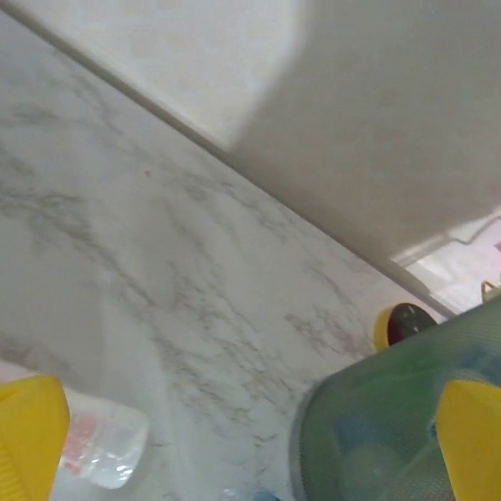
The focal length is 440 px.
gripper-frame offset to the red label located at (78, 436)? left: 11.5 cm, down: 16.6 cm, forward: 12.2 cm
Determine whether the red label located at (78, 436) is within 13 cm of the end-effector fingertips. no
